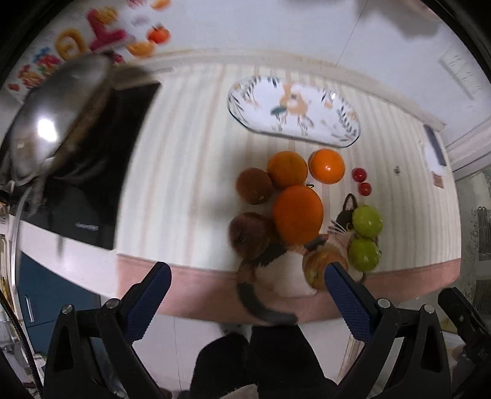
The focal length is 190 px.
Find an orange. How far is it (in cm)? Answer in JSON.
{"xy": [297, 208], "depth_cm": 23.9}
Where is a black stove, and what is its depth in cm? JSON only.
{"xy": [98, 190], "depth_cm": 27.8}
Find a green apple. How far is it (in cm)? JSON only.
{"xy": [367, 222], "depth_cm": 26.6}
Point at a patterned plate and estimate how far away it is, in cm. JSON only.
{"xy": [266, 104], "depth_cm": 33.0}
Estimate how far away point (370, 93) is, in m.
0.359
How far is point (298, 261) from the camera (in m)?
0.282
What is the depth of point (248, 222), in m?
0.255
